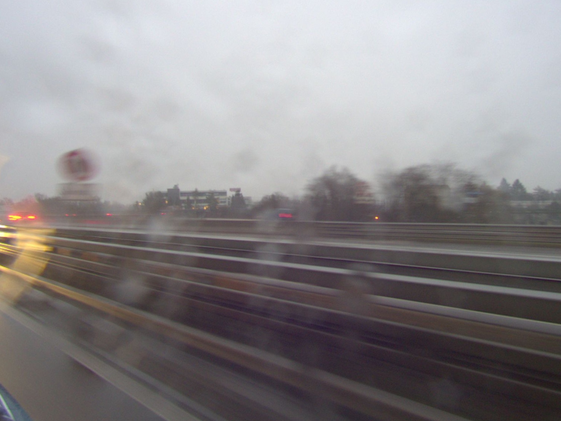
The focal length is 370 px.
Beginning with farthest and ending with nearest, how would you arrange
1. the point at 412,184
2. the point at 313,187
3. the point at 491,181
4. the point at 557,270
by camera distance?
1. the point at 313,187
2. the point at 412,184
3. the point at 491,181
4. the point at 557,270

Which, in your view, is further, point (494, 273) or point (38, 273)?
point (38, 273)

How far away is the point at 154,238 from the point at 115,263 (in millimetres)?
2939

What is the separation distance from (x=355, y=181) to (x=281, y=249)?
15061mm

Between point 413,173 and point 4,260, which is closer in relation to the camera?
point 4,260

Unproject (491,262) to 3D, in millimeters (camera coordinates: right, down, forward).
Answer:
(1971, 472, 3398)

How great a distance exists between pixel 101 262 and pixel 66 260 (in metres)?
1.82

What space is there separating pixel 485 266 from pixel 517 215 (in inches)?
2296

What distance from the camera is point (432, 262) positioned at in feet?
12.5

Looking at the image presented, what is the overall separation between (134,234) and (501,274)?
304 inches

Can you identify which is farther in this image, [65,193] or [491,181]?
[491,181]

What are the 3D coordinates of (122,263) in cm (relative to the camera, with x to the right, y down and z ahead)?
(-415, 136, 990)

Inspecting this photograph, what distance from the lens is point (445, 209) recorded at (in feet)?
126

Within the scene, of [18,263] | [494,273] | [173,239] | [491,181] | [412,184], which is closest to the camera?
[494,273]

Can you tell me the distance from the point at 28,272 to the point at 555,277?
33.2ft

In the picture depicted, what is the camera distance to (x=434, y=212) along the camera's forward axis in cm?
3528

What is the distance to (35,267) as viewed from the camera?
30.5ft

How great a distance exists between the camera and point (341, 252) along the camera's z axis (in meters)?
4.51

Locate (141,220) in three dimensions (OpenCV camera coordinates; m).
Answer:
(-3.41, 0.24, 9.25)

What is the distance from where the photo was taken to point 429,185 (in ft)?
116

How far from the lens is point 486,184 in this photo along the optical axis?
29.9 m

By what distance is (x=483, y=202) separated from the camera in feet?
98.7

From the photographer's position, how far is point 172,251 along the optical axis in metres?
7.36
